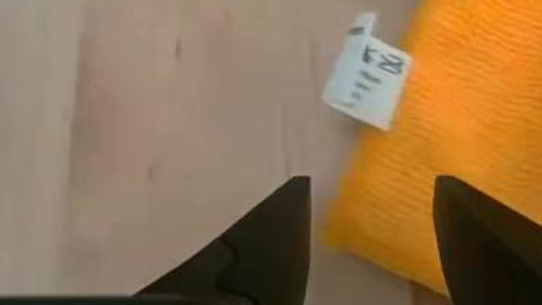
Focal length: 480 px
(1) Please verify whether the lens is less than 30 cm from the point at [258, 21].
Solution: Yes.
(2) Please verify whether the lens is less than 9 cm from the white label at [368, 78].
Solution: No.
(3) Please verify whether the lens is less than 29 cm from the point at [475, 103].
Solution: Yes.
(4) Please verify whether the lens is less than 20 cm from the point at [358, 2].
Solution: Yes.
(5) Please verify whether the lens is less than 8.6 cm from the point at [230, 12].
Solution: No.
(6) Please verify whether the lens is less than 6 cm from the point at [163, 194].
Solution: No.
